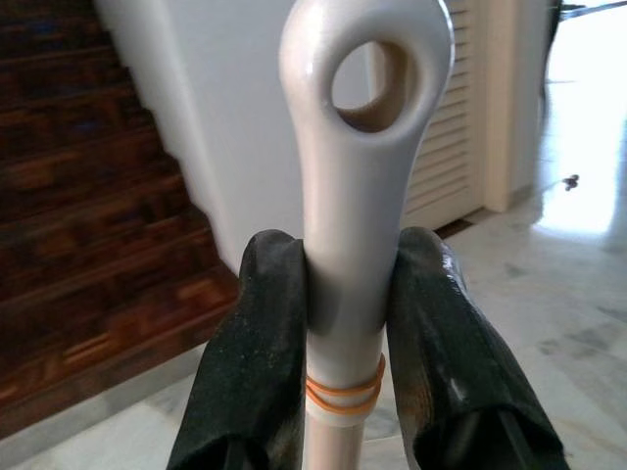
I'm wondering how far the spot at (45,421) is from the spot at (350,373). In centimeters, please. 110.0cm
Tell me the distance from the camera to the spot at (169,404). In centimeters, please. 99.0cm
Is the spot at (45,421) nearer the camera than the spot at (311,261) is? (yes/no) no
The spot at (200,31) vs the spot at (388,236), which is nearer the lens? the spot at (388,236)
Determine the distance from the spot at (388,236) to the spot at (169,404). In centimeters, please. 107.7cm
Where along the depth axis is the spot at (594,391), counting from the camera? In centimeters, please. 85.6cm
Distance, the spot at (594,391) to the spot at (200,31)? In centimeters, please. 115.2cm
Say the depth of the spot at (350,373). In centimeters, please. 9.8cm
